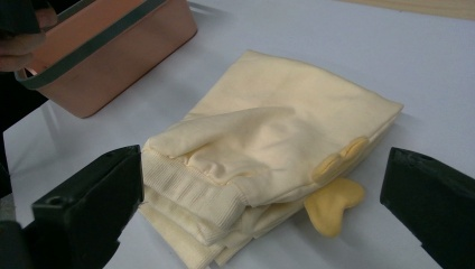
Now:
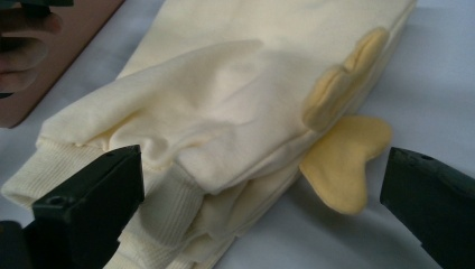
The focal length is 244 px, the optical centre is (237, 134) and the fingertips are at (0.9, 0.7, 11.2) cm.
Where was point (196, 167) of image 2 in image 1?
[247, 189]
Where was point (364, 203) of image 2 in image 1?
[338, 232]
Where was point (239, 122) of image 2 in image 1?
[273, 167]
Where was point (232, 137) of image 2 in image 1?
[269, 176]
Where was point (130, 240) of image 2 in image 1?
[195, 222]
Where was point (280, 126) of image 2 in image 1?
[298, 176]
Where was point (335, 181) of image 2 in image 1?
[323, 215]
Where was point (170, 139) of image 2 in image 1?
[227, 166]
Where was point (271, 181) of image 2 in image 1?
[285, 207]
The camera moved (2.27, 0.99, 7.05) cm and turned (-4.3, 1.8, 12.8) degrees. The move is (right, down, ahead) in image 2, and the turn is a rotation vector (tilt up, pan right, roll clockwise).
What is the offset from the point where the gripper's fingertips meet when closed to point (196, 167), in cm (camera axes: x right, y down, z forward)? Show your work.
In image 1: (247, 189)
Lens distortion: small
With the camera's turn undone = (247, 189) rotated by (4.3, -1.8, -12.8) degrees = (249, 167)
Shift in x = 249 - 196 = 53 px
Pixels from centre = 249 - 237 = 12 px
Depth = (focal length * move right - pixels from centre * move ahead) / shift = (244 * 2.27 - 12 * 7.05) / 53 = (553.88 - 84.6) / 53 = 469.28 / 53 = 8.9 cm
Right of the camera = (x - centre x) * depth / focal length = (196 - 237) * 8.9 / 244 = -1.5 cm
Down from the camera = (y - centre y) * depth / focal length = (167 - 134) * 8.9 / 244 = 1.2 cm
From the fingertips = (right, down, depth) - fingertips = (-1.5, 1.2, 8.9) - (0.9, 0.7, 11.2) = (-2.4, 0.5, -2.3) cm
Would closing now pinch that exact spot? maybe
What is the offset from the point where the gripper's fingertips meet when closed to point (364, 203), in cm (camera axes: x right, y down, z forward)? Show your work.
In image 1: (338, 232)
Lens distortion: small
With the camera's turn undone = (338, 232) rotated by (4.3, -1.8, -12.8) degrees = (343, 188)
Shift in x = 343 - 364 = -21 px
Pixels from centre = 343 - 237 = 106 px
Depth = (focal length * move right - pixels from centre * move ahead) / shift = (244 * 2.27 - 106 * 7.05) / (-21) = (553.88 - 747.3) / (-21) = -193.42 / (-21) = 9.2 cm
Right of the camera = (x - centre x) * depth / focal length = (364 - 237) * 9.2 / 244 = 4.8 cm
Down from the camera = (y - centre y) * depth / focal length = (203 - 134) * 9.2 / 244 = 2.6 cm
From the fingertips = (right, down, depth) - fingertips = (4.8, 2.6, 9.2) - (0.9, 0.7, 11.2) = (3.9, 1.9, -2.0) cm
Would closing now pinch that exact spot? maybe
